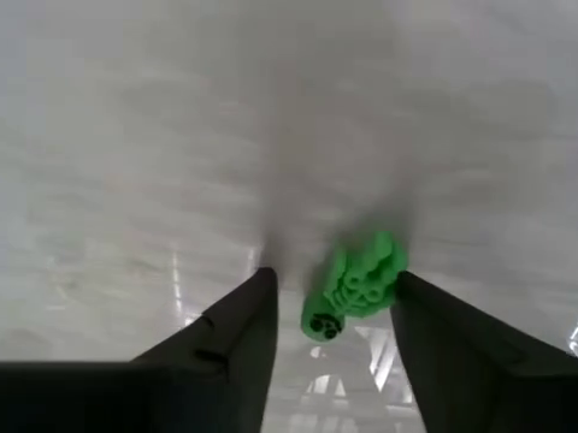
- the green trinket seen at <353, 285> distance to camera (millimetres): 98
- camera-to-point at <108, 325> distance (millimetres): 120
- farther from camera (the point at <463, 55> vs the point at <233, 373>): point at <463, 55>
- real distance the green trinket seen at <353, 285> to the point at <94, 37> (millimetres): 82
